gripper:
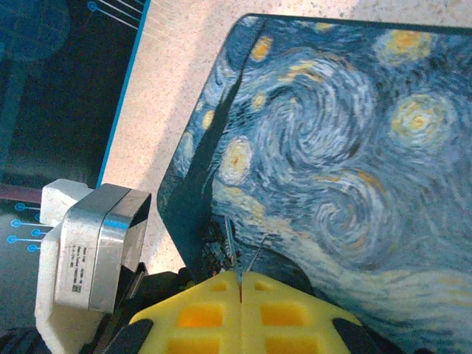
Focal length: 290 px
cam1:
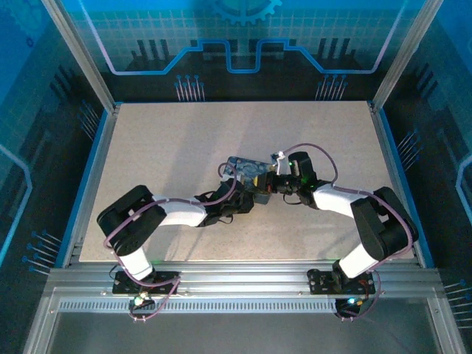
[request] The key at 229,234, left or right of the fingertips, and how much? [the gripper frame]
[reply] 0.5cm left.
